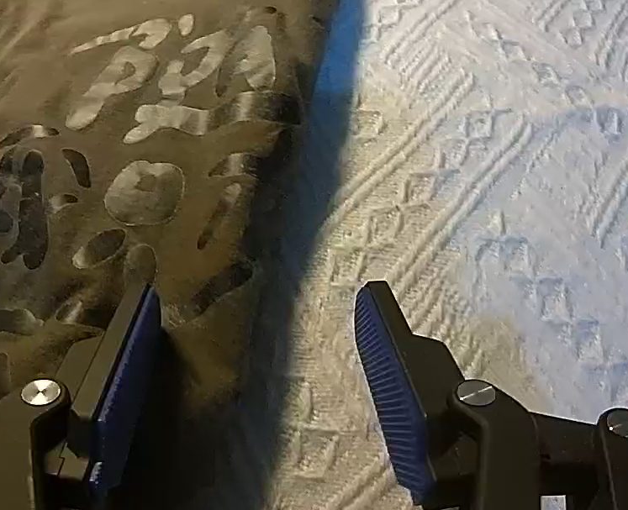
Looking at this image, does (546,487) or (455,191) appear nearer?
(546,487)

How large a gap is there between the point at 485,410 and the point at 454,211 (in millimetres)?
84

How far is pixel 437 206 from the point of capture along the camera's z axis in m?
0.154

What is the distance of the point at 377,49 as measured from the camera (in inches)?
7.63

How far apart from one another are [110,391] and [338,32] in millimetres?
173

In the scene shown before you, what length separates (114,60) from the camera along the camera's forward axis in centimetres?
18.3

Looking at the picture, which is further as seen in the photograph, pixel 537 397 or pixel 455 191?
pixel 455 191

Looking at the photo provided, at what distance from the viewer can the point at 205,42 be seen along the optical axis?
18.3 centimetres

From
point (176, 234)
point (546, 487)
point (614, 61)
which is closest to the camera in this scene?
point (546, 487)

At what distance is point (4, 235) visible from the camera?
0.133m

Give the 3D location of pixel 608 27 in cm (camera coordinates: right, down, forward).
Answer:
(13.5, -9.3, 18.9)

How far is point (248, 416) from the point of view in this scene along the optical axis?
0.419 ft

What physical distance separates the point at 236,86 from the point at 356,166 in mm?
48

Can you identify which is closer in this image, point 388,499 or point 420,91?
point 388,499

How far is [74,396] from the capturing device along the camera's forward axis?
0.079 m

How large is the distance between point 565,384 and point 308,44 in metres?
0.139

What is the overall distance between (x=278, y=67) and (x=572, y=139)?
0.346 ft

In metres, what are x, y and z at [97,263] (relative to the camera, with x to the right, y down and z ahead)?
(-0.058, 0.004, 0.131)

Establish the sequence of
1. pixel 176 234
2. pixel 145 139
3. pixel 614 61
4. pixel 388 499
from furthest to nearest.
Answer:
pixel 614 61
pixel 145 139
pixel 176 234
pixel 388 499

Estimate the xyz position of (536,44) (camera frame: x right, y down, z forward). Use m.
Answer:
(0.094, -0.082, 0.188)

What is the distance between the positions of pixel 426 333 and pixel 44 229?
0.361 ft

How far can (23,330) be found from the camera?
12.0cm

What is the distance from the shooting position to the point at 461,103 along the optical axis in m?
0.175
